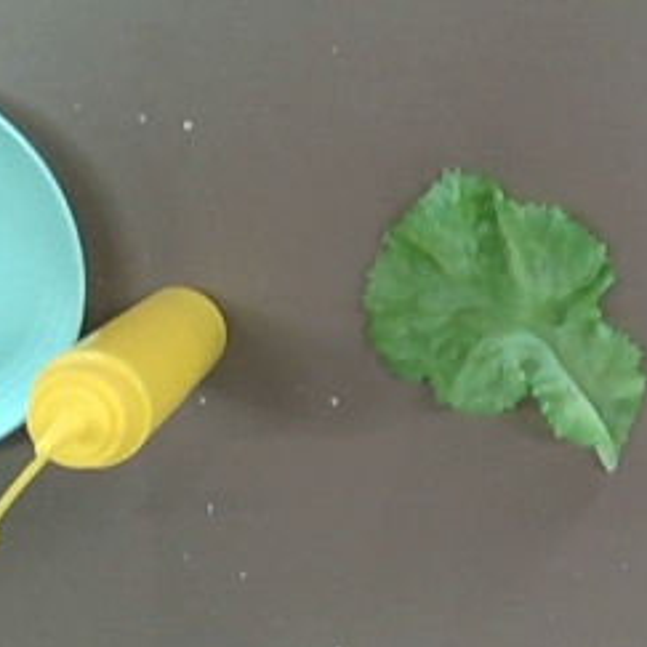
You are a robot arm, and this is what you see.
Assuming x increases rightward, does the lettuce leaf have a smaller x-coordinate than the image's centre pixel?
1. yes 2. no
2.
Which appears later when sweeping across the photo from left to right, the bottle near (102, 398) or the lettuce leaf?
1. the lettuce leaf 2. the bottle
1.
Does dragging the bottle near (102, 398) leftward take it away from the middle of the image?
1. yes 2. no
1.
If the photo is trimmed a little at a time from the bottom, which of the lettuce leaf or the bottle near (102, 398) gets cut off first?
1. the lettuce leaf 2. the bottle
2.
